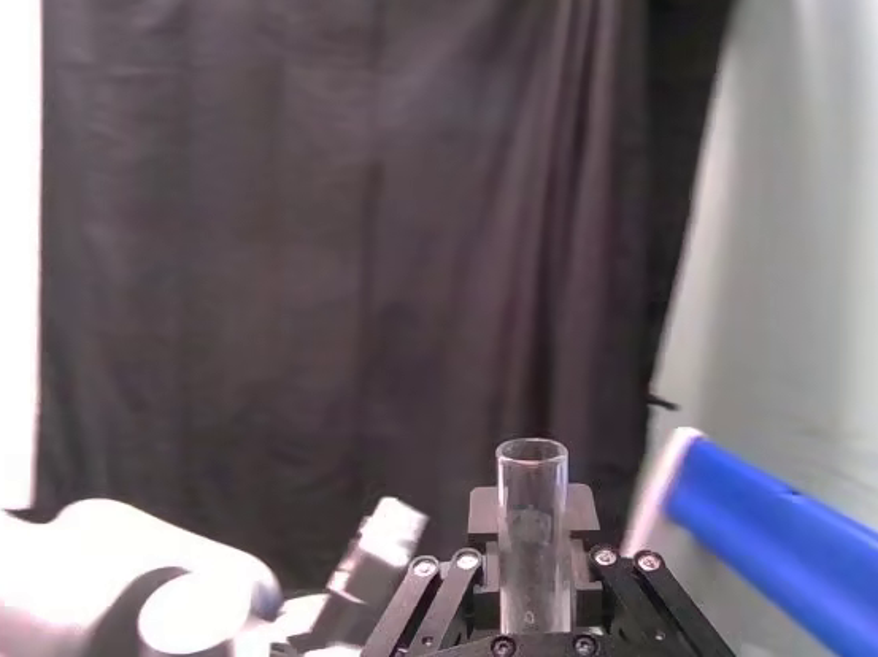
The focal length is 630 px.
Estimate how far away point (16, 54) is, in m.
1.20
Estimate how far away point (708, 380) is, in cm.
124.2
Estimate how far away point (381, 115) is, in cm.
122.2
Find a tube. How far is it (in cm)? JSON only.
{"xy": [535, 562], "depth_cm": 14.7}
